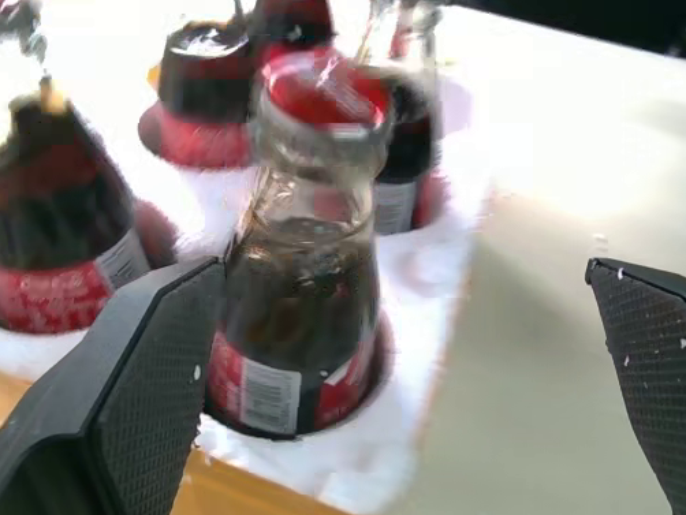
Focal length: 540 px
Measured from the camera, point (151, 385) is 70 millimetres away.
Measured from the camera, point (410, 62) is 187 millimetres away.
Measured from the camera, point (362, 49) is 187 millimetres away.
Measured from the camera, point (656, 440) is 81 millimetres away.
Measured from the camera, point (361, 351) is 149 millimetres away.
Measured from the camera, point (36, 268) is 149 millimetres away.
